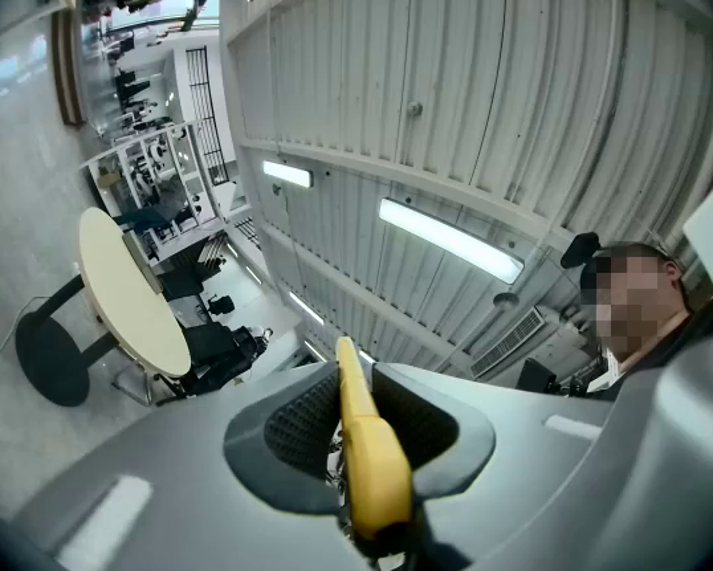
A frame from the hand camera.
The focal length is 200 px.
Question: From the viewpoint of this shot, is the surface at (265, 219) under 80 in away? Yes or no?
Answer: no

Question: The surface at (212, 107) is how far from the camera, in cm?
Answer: I'd say 498.9 cm.

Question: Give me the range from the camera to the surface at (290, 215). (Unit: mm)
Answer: That's 3553 mm.

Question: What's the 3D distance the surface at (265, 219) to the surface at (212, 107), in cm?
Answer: Around 632.3 cm, point to point.

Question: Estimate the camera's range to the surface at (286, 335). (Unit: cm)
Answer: About 631.5 cm from the camera.

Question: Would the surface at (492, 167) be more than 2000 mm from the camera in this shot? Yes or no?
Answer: no

